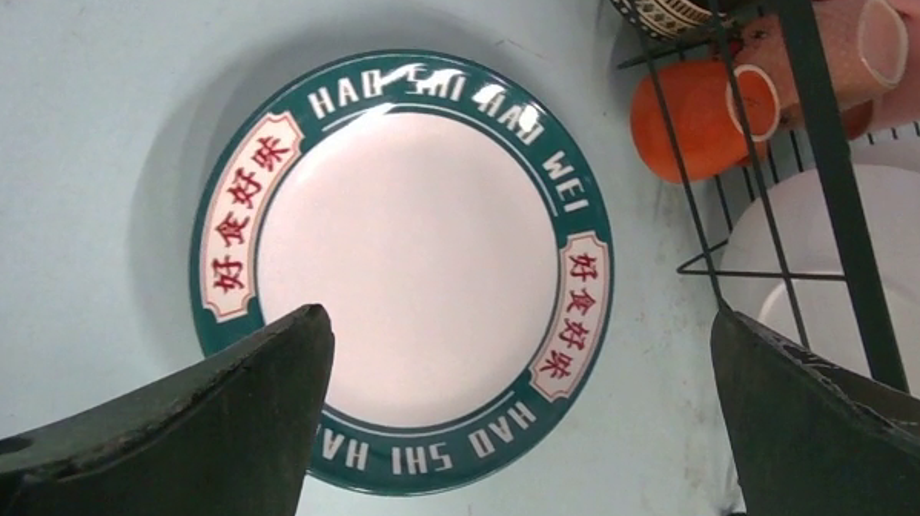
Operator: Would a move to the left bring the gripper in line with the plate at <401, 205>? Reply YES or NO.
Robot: YES
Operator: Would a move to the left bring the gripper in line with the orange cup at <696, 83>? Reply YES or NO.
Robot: NO
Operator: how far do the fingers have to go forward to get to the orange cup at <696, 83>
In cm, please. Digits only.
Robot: 18.6
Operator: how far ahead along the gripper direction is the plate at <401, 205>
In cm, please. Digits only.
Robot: 12.4
